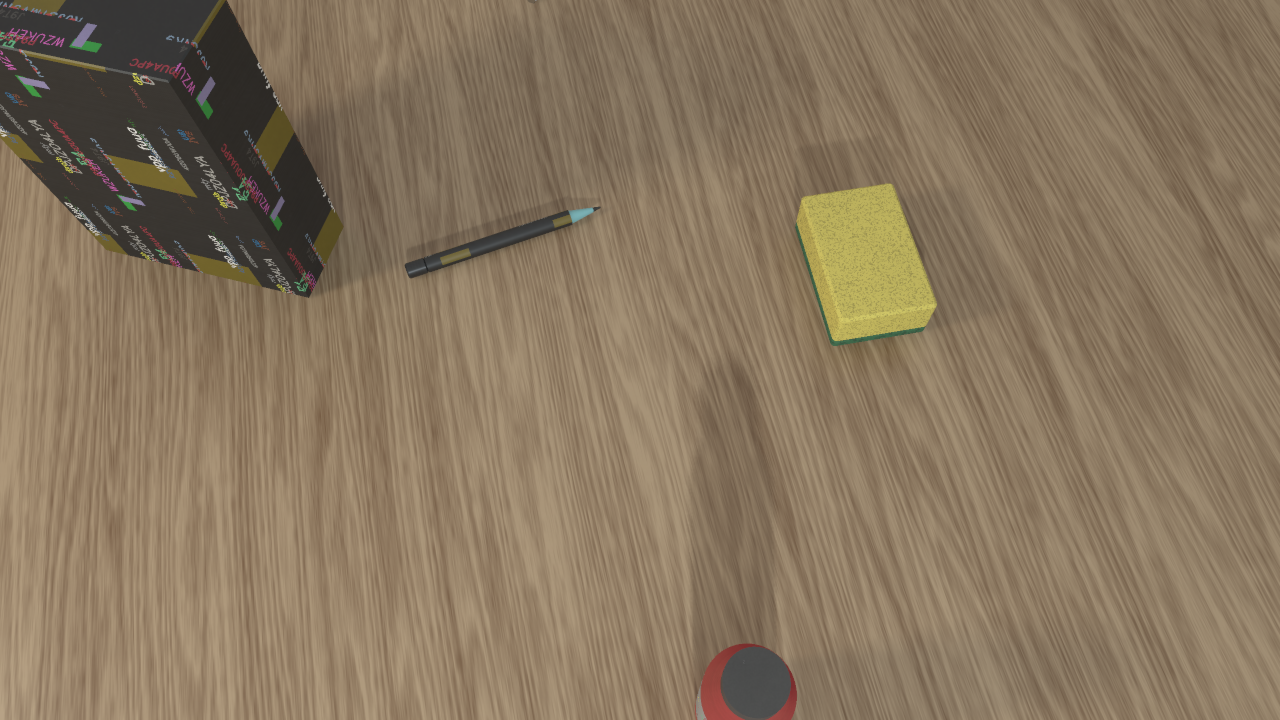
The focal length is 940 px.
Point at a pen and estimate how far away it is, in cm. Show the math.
Pixel: (495, 242)
Edge pixels: (406, 271), (600, 207)
Size in the image = sqrt((600 - 406)^2 + (271 - 207)^2) = 204 px
Real size: about 14.0 cm
Distance from the camera = focal length * real size / size in the image = 940 * 14.0 / 204 = 64.5 cm
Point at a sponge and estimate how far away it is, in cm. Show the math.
Pixel: (864, 264)
Edge pixels: (842, 190), (887, 336)
Size in the image = sqrt((887 - 842)^2 + (336 - 190)^2) = 153 px
Real size: about 10.3 cm
Distance from the camera = focal length * real size / size in the image = 940 * 10.3 / 153 = 63.3 cm
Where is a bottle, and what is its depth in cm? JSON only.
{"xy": [746, 686], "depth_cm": 41.1}
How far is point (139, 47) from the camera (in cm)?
46.2
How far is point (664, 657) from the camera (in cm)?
52.9
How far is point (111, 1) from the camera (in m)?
0.476
